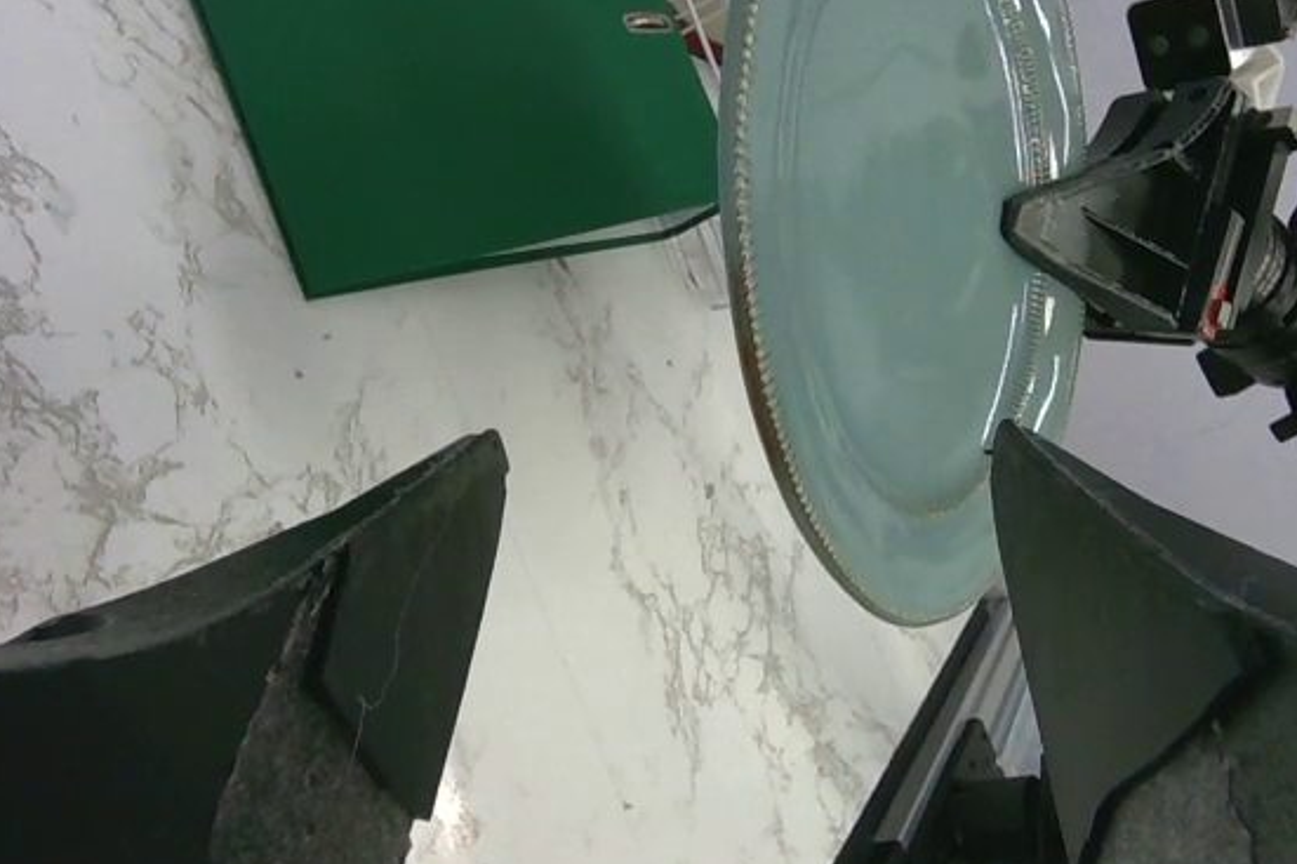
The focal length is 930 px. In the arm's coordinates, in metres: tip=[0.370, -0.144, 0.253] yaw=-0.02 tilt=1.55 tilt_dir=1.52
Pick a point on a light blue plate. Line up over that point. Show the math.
Light blue plate: pixel (898, 71)
Spot straight below the gripper: (91, 712)
Error right in the picture ~ 0.041 m
Error up in the picture ~ 0.126 m
Picture right, in the arm's axes = (cos(yaw), sin(yaw)) = (cos(-0.02), sin(-0.02)) = (1.000, -0.020)
Picture up, in the arm's axes = (-sin(yaw), cos(yaw)) = (0.020, 1.000)
Move = error right * picture right + error up * picture up = 0.041 * (1.000, -0.020) + 0.126 * (0.020, 1.000) = (0.044, 0.125) m
New position = tip + move = (0.370, -0.144) + (0.044, 0.125) = (0.414, -0.019) m
Length of the move = sqrt(0.044**2 + 0.125**2) = 0.133 m
Lined up before moving (within 0.02 m)? 0.133 >= 0.02, so no
